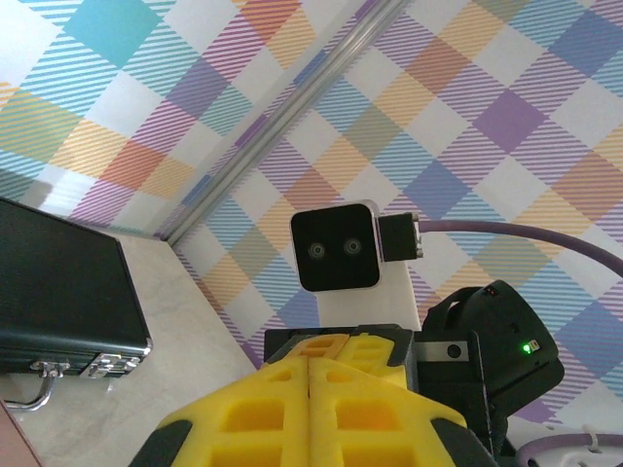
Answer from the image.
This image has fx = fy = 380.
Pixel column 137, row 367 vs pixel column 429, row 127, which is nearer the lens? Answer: pixel column 137, row 367
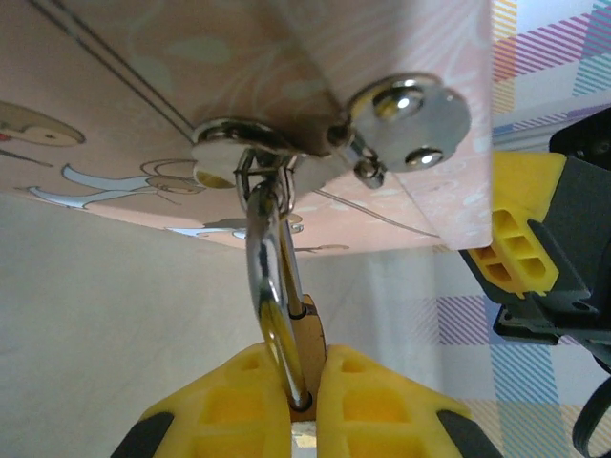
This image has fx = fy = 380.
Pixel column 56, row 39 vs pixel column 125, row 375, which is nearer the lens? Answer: pixel column 56, row 39
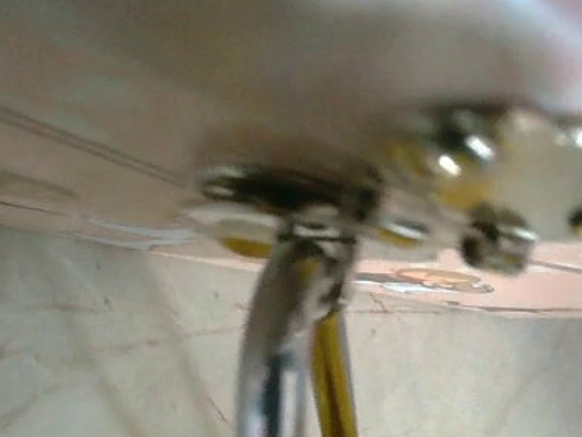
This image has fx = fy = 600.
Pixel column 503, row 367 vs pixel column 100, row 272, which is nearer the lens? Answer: pixel column 100, row 272
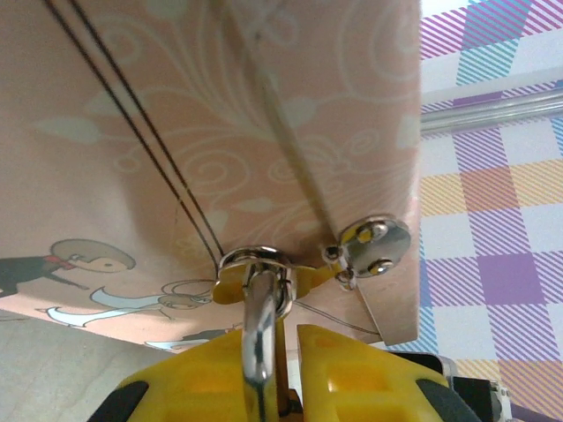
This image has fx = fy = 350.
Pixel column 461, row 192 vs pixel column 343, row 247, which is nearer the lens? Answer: pixel column 343, row 247
